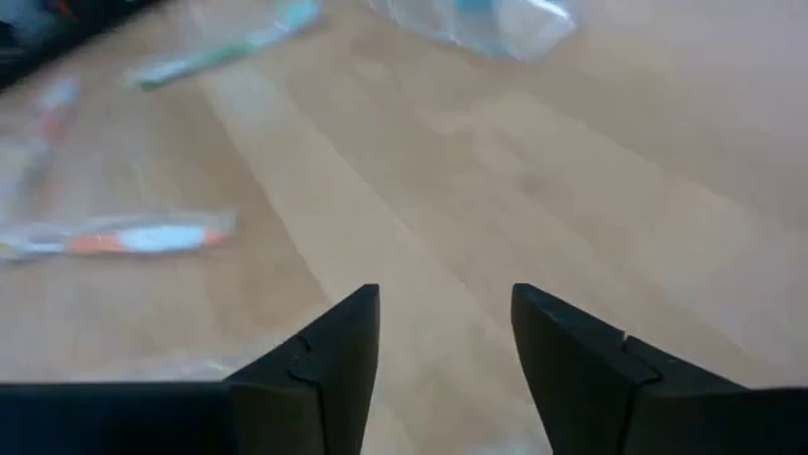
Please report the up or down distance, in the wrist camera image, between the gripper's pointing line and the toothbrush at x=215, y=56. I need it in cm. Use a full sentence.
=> Relative to where the jaws point in the wrist view, the toothbrush at x=215, y=56 is 7.3 cm up.
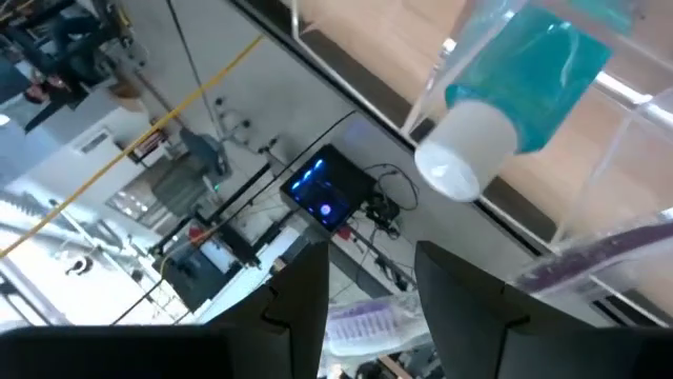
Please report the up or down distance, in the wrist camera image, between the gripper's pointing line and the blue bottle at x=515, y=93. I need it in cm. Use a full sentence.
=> Relative to where the jaws point in the wrist view, the blue bottle at x=515, y=93 is 4.8 cm up.
